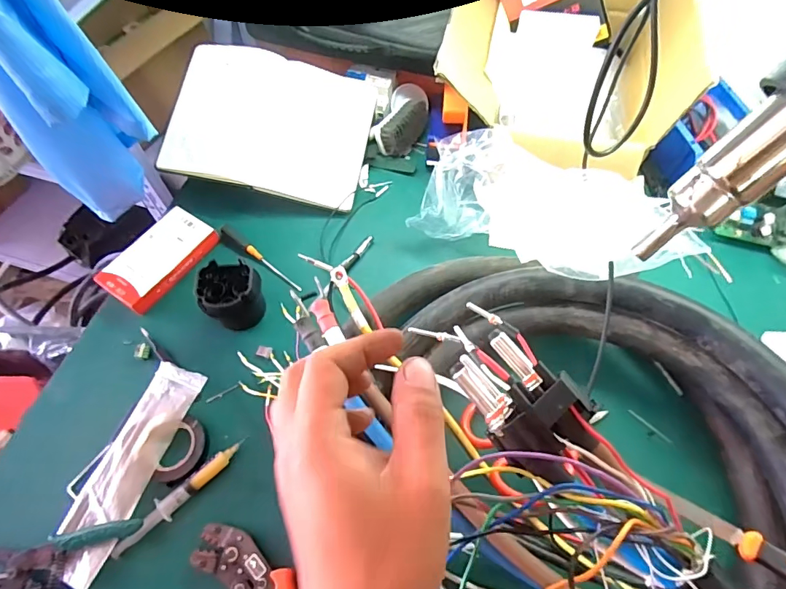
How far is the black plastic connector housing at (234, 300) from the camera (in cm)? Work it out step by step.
Edge pixels: (195, 295), (263, 295)
Physical size parallel to the image plane ≈ 8.3 cm
Size in the image = 263 - 195 = 68 px
Focal length ≈ 460 px
Distance = focal length × physical size / size in the image = 460 × 8.3 / 68 = 56.1 cm
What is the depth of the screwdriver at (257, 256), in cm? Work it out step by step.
Edge pixels: (219, 232), (302, 289)
Physical size parallel to the image plane ≈ 13.8 cm
Size in the image = √((302 - 219)² + (289 - 232)²) = 101 px
Distance = focal length × physical size / size in the image = 460 × 13.8 / 101 = 62.9 cm
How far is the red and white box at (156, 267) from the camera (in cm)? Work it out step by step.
Edge pixels: (116, 298), (200, 219)
Physical size parallel to the image plane ≈ 15.4 cm
Size in the image = √((200 - 116)² + (298 - 219)²) = 115 px
Distance = focal length × physical size / size in the image = 460 × 15.4 / 115 = 61.6 cm
